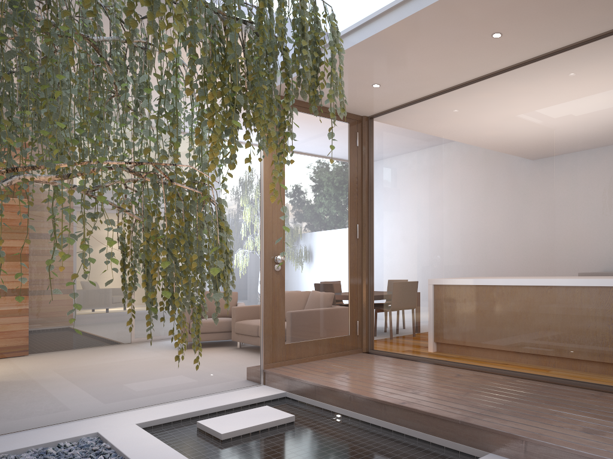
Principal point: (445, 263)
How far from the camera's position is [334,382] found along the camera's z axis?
385 cm

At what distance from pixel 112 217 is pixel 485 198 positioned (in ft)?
9.13

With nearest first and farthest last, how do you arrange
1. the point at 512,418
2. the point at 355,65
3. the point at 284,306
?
1. the point at 512,418
2. the point at 355,65
3. the point at 284,306

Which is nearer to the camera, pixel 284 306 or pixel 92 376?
pixel 92 376

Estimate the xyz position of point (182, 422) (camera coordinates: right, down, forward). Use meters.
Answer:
(-1.84, 1.12, 3.54)

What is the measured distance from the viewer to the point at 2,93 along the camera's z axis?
1.97 m

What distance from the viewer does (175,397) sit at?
3.92 meters

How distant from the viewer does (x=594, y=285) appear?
3.51 m

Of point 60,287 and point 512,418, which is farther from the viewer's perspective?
point 60,287

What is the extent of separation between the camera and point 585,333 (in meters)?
3.56

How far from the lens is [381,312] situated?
5115 mm

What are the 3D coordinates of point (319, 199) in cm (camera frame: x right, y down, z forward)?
(-126, -62, 487)

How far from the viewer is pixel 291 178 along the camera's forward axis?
4.65 meters

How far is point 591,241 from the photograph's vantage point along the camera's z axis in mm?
3534

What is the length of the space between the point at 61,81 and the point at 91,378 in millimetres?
2279

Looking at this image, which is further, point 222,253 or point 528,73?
point 528,73

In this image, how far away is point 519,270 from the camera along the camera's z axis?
3.95 metres

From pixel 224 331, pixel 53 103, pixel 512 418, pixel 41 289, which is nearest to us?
pixel 53 103

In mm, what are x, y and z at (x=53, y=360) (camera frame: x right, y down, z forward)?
(-2628, 647, 3367)

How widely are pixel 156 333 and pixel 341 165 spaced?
88.7 inches

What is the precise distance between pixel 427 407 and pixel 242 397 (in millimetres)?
1758

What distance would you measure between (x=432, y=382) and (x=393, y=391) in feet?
1.16

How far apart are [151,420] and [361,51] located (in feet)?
9.73
